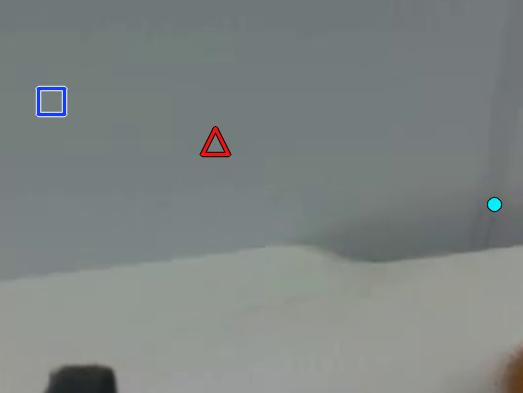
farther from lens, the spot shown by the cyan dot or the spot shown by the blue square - the spot shown by the cyan dot
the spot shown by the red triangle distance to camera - 74.1 cm
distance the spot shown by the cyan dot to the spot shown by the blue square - 33.2 cm
